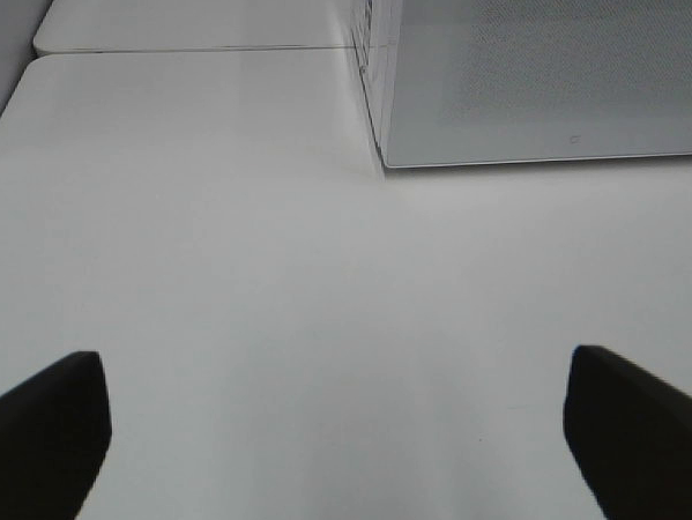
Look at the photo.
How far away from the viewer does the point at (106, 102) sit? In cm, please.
60.6 cm
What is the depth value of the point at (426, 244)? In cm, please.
46.9 cm
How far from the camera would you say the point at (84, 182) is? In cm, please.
52.6 cm
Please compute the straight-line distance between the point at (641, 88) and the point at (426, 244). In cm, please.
21.4 cm
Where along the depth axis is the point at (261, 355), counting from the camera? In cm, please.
40.5 cm
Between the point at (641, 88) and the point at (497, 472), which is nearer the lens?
the point at (497, 472)
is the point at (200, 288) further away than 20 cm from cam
yes
